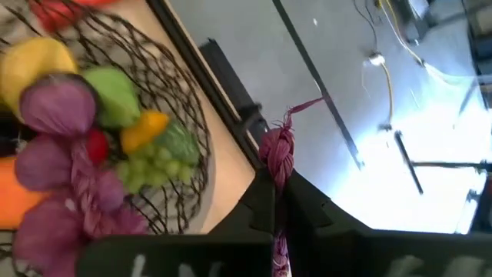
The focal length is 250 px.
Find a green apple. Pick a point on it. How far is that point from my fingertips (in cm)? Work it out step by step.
Where the fingertips would meet: at (269, 180), depth ≈ 10.9 cm
Green apple: at (114, 94), depth ≈ 29.1 cm
Forward = object depth − fingertip depth = 29.1 − 10.9 = 18.2 cm
Right of the fingertips ≈ -16.4 cm
Down from the fingertips ≈ -6.9 cm
Distance = √(forward² + right² + down²) = √(18.2² + (-16.4)² + (-6.9)²) = 25.5 cm
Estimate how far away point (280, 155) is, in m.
0.093
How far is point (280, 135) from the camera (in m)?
0.097
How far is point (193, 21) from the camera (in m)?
1.304
